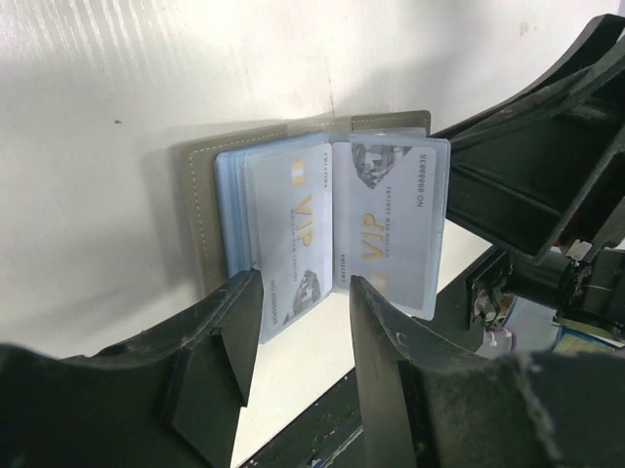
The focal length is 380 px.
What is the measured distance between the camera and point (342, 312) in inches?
10.24

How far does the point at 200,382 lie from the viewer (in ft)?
0.236

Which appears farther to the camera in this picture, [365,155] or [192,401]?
[365,155]

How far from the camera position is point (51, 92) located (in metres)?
0.121

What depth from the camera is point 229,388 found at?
93mm

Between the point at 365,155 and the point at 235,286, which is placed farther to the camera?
the point at 365,155

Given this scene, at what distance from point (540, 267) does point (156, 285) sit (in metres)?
0.401

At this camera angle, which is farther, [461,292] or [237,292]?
[461,292]

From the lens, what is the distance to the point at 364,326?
0.091 metres

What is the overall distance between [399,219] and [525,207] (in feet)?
0.186

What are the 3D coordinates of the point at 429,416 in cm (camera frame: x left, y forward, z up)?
(-1.5, 5.0, -2.3)

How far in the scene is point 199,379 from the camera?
0.072 meters

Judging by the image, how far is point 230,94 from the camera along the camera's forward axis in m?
0.162

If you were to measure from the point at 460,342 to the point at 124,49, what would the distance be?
40.9 centimetres

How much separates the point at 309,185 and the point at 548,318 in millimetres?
667

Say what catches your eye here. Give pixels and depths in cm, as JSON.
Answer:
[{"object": "grey cover", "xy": [195, 209], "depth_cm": 16.5}]

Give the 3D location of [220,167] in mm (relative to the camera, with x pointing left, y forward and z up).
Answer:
(39, 156, 29)

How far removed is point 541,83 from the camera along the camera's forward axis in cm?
19.1
